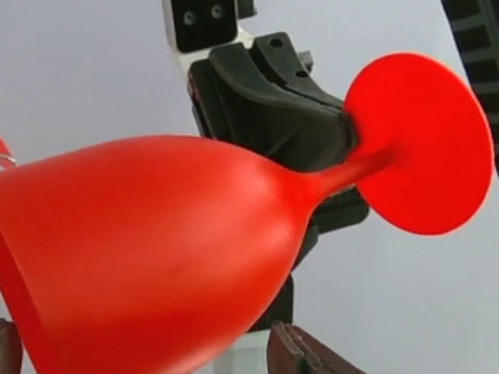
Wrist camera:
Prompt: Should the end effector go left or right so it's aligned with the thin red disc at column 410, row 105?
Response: right

